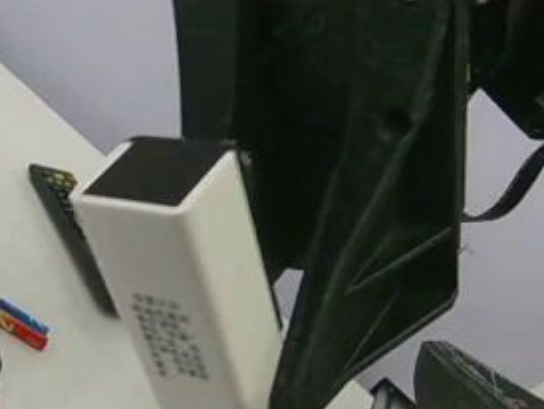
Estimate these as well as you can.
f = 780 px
**For my depth test, please say which of the point at x=203, y=50 and the point at x=477, y=189 is the farther object.**
I'd go with the point at x=477, y=189.

**Which is more close to camera, the point at x=402, y=94 or the point at x=134, y=8?**
It's the point at x=402, y=94.

**Kindly provide the distance between the point at x=477, y=189 and the point at x=134, y=8.**
The distance is about 40.8 centimetres.

**Would you say the point at x=394, y=308 is behind the point at x=137, y=209, depth-wise, from the camera's view? Write 1 for yes and 0 for no.**
1

**From where this photo was taken, how far away is the point at x=411, y=352?**
The camera is 85.1 centimetres from the point at x=411, y=352.

**dist the point at x=137, y=209 to the point at x=203, y=50?**
I get 8.9 centimetres.

